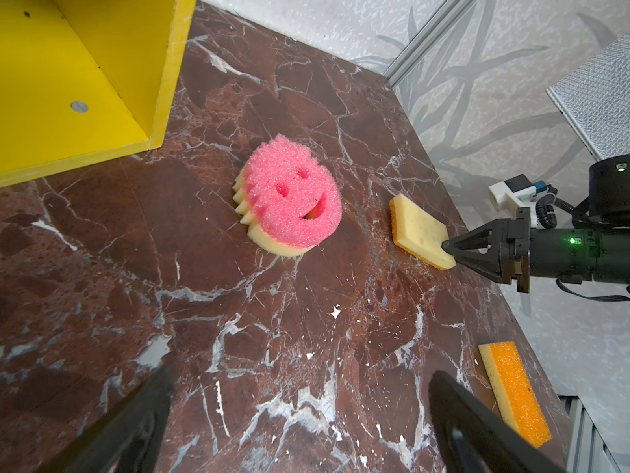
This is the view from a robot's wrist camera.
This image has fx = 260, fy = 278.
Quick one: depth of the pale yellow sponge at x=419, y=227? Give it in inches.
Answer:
Close to 15.0 in.
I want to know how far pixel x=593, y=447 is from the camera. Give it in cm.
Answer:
47.6 cm or so.
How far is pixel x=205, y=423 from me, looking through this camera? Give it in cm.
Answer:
Roughly 16.4 cm.
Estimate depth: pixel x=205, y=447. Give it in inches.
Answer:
The camera is 6.3 in from pixel x=205, y=447.
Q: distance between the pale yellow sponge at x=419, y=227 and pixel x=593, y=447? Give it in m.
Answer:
Around 0.480 m.
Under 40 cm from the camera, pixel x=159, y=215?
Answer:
yes
